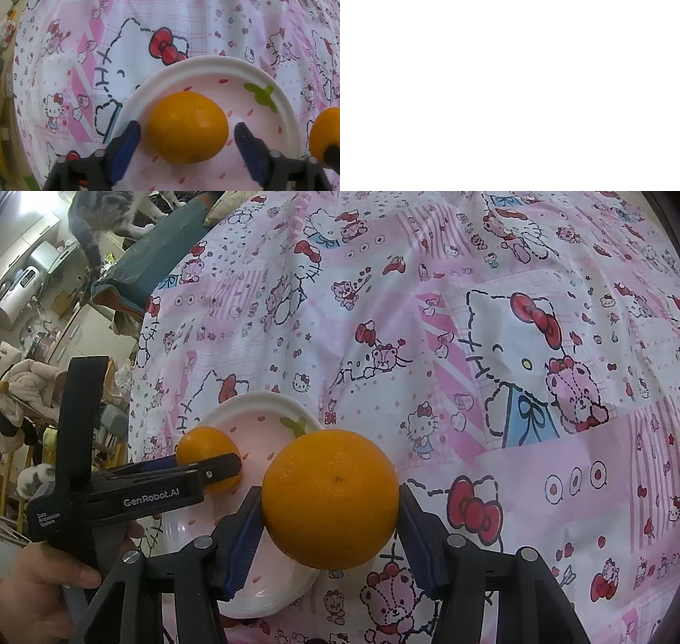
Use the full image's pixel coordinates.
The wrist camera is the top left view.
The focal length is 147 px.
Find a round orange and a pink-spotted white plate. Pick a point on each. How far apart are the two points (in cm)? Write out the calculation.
Round orange: pixel (188, 128), depth ≈ 8.9 cm
Pink-spotted white plate: pixel (290, 113), depth ≈ 13.7 cm
Gap in the image plane ≈ 12.0 cm
Depth gap = 13.7 - 8.9 = 4.8 cm
Straight-line distance = √(gap in the image plane² + depth gap²) = √(12.0² + 4.8²) = 12.9 cm
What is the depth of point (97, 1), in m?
0.13
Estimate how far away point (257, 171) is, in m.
0.07
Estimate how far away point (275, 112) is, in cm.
14.4
